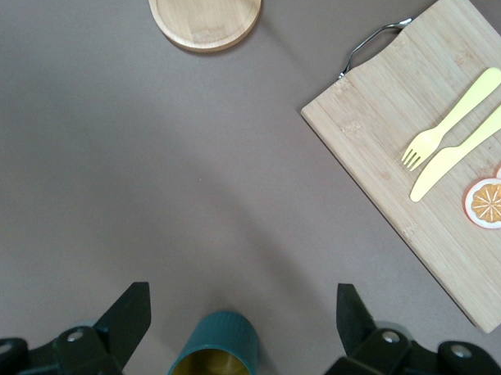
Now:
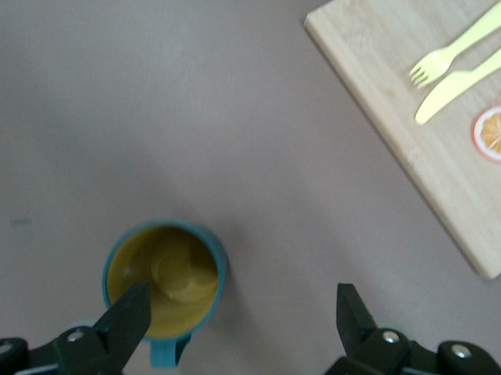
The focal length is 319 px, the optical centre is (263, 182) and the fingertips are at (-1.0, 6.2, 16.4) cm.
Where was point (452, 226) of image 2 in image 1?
[449, 290]
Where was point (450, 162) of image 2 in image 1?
[444, 234]
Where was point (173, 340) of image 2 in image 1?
out of view
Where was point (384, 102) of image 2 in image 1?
[380, 185]
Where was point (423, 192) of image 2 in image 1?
[422, 261]
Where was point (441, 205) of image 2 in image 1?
[438, 273]
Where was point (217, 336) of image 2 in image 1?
out of view
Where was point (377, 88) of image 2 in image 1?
[373, 172]
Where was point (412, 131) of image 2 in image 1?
[408, 209]
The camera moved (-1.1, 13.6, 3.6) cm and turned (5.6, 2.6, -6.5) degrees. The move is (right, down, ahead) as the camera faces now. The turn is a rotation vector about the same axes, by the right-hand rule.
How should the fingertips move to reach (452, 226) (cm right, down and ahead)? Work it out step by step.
Match in image 1: (449, 290)
Lens distortion: small
Corrected for the turn = (449, 290) rotated by (-5.6, -2.6, 6.5) degrees = (422, 343)
Parallax in y = 343 − 226 = 117 px
Pixels from centre = 343 − 182 = 161 px
Depth = (focal length × move down − pixels from centre × move ahead) ÷ parallax = (319 × 13.6 − 161 × 3.6) ÷ 117 = (4338.4 − 579.6) ÷ 117 = 3758.8 ÷ 117 = 32.1 cm
Right of the camera ≈ 19.2 cm
Down from the camera ≈ 4.5 cm
Offset = (right, down, depth) − fingertips = (19.2, 4.5, 32.1) − (-1.0, 6.2, 16.4) = (20.2, -1.7, 15.7) cm
Would the fingertips close on that exact spot? no
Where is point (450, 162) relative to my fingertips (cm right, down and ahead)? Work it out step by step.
Match in image 1: (444, 234)
Lens distortion: small
Corrected for the turn = (444, 234) rotated by (-5.6, -2.6, 6.5) degrees = (421, 284)
Parallax in y = 284 − 162 = 122 px
Pixels from centre = 284 − 182 = 102 px
Depth = (focal length × move down − pixels from centre × move ahead) ÷ parallax = (319 × 13.6 − 102 × 3.6) ÷ 122 = (4338.4 − 367.2) ÷ 122 = 3971.2 ÷ 122 = 32.6 cm
Right of the camera ≈ 19.4 cm
Down from the camera ≈ -2.0 cm
Offset = (right, down, depth) − fingertips = (19.4, -2.0, 32.6) − (-1.0, 6.2, 16.4) = (20.4, -8.2, 16.2) cm
Would the fingertips close on that exact spot? no
